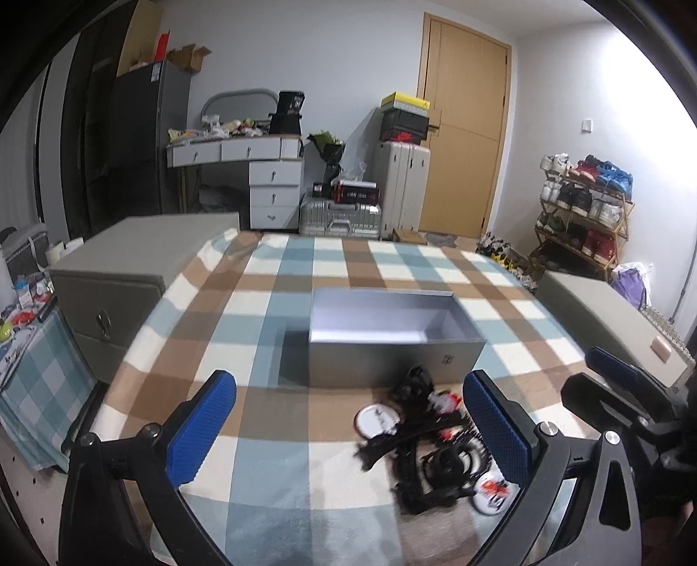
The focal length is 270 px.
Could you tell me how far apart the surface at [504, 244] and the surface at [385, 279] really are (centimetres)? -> 190.2 centimetres
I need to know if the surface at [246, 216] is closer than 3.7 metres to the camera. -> yes
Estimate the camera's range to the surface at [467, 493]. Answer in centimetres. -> 15.4 centimetres
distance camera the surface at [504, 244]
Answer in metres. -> 1.904 metres
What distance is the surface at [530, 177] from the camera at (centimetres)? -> 169.9 centimetres
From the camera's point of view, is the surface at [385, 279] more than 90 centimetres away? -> no
